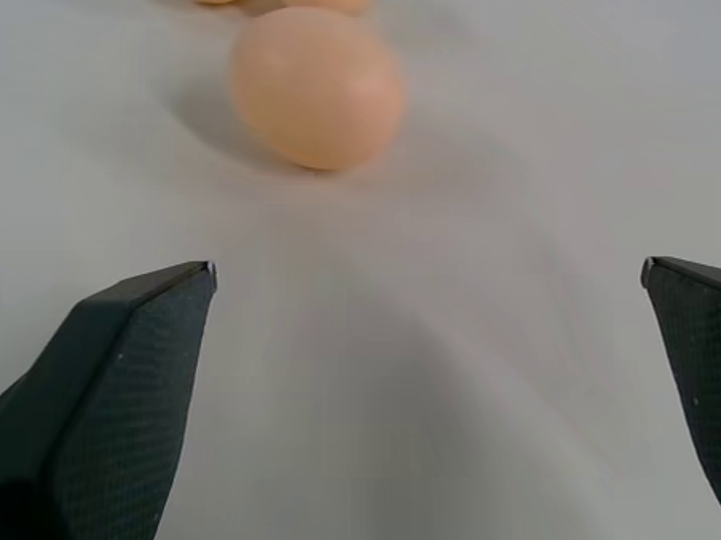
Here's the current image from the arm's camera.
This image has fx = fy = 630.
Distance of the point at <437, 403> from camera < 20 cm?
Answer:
yes
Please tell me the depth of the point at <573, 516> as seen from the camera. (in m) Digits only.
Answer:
0.121
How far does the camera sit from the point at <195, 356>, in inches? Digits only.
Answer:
3.8
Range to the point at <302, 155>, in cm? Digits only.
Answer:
17.1
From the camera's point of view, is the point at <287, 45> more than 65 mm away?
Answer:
yes
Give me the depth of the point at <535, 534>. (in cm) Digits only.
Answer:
11.9
